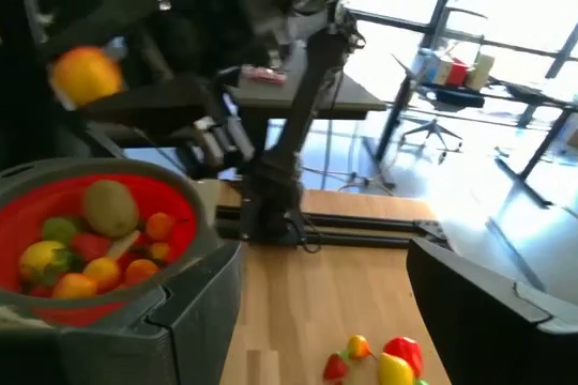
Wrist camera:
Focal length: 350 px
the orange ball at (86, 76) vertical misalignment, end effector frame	5.0 centimeters up
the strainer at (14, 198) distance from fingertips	36.3 centimeters
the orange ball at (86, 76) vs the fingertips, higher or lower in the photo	higher
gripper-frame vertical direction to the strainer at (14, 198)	down
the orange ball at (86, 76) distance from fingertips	16.1 centimeters
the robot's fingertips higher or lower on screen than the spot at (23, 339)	higher
